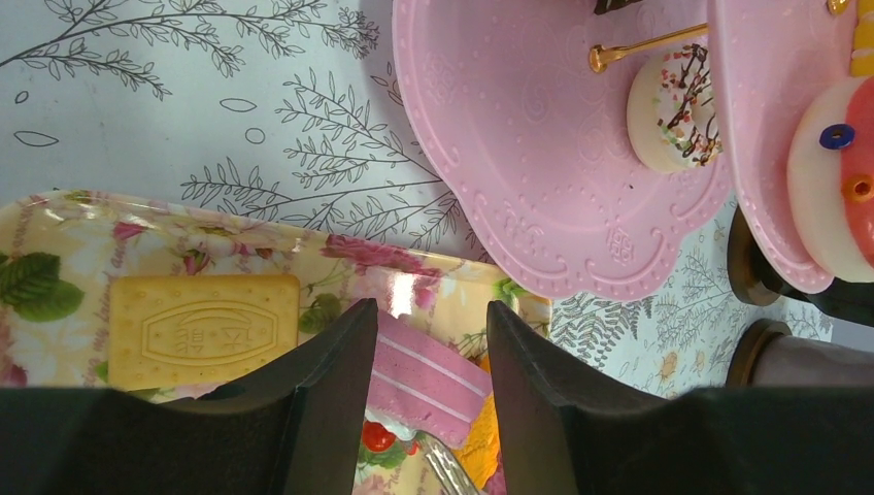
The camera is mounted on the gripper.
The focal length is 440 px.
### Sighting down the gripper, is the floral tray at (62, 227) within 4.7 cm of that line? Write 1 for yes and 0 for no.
0

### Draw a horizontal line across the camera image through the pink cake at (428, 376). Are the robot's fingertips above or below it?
above

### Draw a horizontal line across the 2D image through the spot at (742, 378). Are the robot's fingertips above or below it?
above

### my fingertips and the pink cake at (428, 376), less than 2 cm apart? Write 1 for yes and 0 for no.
0

